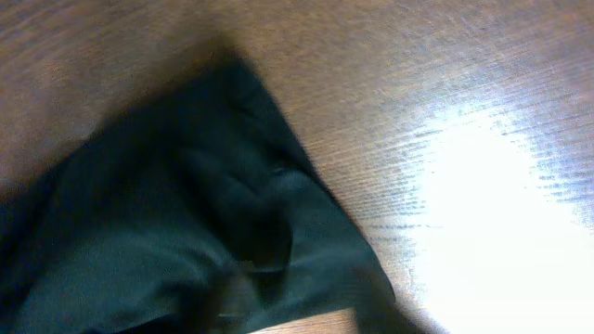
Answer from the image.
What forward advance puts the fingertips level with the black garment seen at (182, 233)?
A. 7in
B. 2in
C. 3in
C.
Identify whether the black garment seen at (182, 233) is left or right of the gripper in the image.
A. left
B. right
A.
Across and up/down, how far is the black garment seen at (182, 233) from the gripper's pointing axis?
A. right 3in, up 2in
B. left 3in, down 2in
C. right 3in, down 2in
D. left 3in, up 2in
B.
